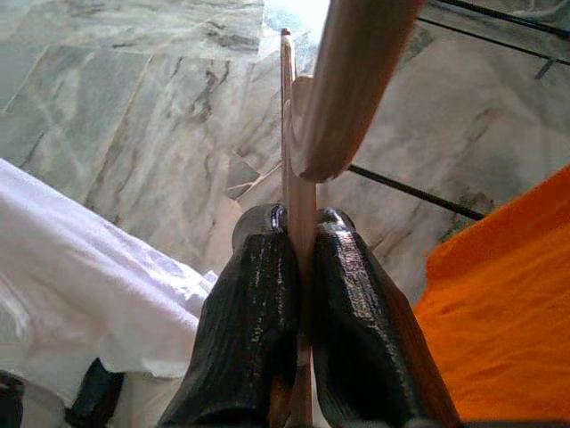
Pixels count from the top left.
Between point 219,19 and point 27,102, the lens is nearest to point 27,102.
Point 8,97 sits 947 mm from the camera.
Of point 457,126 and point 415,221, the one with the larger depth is point 457,126.
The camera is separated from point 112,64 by 1013 mm.
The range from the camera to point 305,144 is 62 mm.
